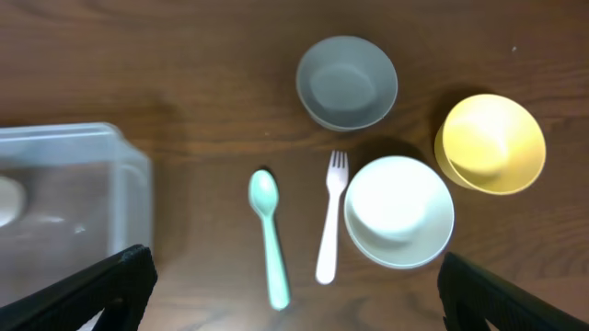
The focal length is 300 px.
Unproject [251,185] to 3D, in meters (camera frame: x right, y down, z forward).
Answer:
(-0.048, 0.025, 0.360)

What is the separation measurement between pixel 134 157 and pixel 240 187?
13.3cm

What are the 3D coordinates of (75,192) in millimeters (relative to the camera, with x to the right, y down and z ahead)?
(-265, 35, 362)

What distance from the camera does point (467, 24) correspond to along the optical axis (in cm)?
42.3

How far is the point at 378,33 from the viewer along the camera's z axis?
41.7 centimetres

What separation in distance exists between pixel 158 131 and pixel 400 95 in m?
0.321

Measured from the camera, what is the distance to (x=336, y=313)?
0.341 meters

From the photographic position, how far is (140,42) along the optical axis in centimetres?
40.7

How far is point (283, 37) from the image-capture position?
41.3cm

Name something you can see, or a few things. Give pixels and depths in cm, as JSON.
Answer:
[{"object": "teal spoon", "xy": [268, 233], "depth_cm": 35.1}, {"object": "yellow bowl", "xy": [490, 143], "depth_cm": 38.4}, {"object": "white fork", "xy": [329, 216], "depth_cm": 36.0}, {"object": "white bowl", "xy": [398, 211], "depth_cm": 36.5}, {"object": "grey bowl", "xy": [347, 82], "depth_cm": 39.8}]

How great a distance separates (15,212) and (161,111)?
0.681 ft

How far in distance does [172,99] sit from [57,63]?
0.547ft

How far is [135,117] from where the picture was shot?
0.385 m

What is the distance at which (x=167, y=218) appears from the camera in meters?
0.360

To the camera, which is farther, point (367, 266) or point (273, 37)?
point (273, 37)

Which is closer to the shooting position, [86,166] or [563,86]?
[86,166]

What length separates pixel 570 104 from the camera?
40.1 cm

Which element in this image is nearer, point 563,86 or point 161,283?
point 161,283
